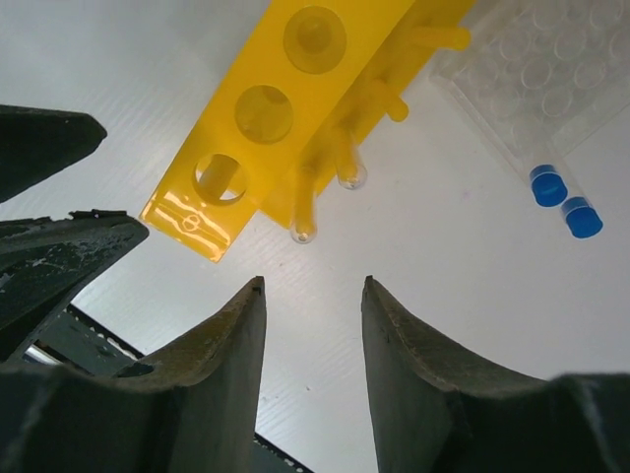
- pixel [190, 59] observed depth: 23.2 centimeters
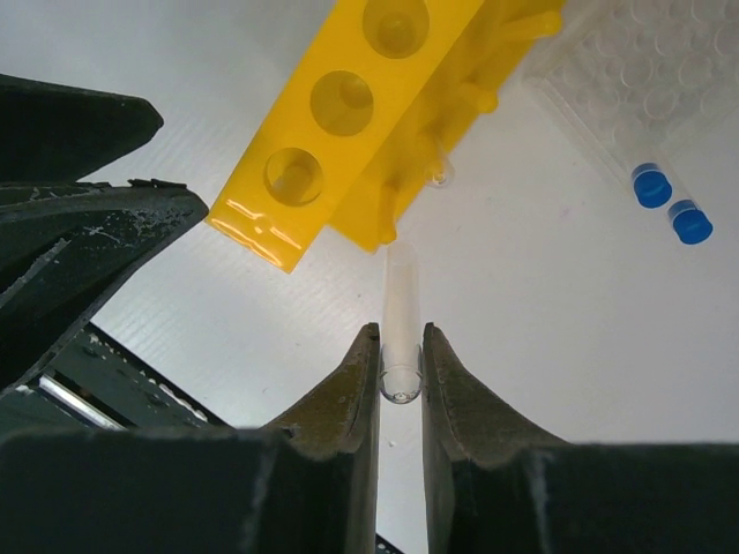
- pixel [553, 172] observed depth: 26.7 centimeters
